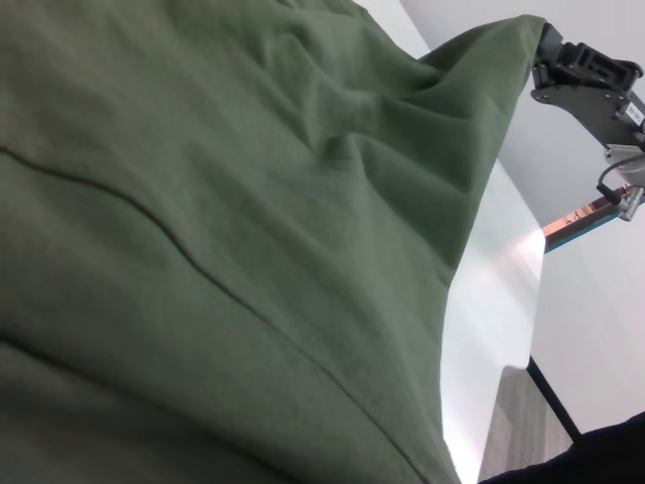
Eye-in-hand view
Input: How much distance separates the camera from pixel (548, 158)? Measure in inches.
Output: 32.4
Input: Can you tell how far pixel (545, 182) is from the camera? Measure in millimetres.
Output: 832
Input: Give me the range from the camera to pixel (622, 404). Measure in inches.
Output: 88.7
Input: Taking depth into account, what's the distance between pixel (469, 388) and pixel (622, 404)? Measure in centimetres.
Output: 219.9
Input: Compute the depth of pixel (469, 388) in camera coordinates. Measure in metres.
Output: 0.367
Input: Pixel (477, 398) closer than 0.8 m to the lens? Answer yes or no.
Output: yes
